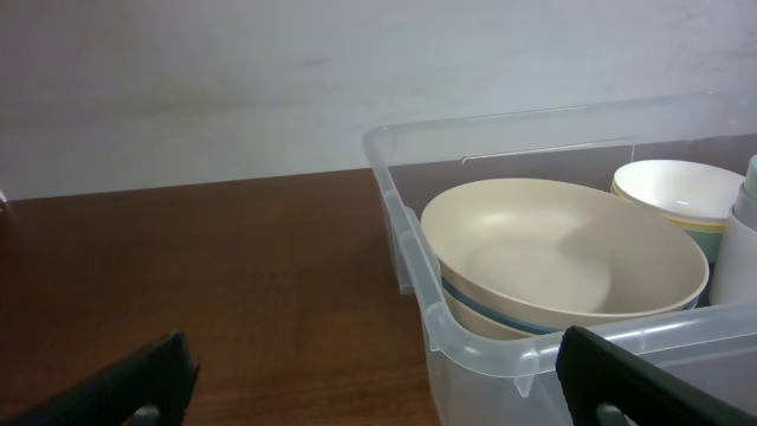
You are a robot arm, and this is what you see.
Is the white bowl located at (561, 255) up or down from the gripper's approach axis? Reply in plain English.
It's down.
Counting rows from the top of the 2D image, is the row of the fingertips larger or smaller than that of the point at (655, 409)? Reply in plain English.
The row number is smaller for the fingertips.
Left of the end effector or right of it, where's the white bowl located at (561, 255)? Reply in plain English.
Right!
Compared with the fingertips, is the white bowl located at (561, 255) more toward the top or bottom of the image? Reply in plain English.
The white bowl located at (561, 255) is nearer the top of the image than the fingertips.
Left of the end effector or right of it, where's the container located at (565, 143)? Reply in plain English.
Right!
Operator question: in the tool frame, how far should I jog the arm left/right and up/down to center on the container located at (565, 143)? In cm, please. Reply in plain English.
Shift 19.3 centimetres right and 3.8 centimetres down.
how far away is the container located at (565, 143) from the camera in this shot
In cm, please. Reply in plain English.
Its depth is about 39.8 centimetres.
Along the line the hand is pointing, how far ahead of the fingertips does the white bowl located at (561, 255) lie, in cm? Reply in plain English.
22.7 centimetres ahead.
